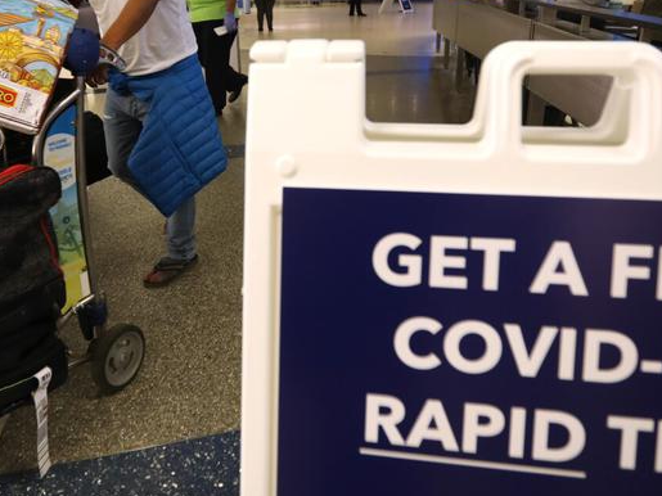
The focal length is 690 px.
How far is the jeans at (x=118, y=154) from where the picture was taken, in metres?
=> 2.95 metres
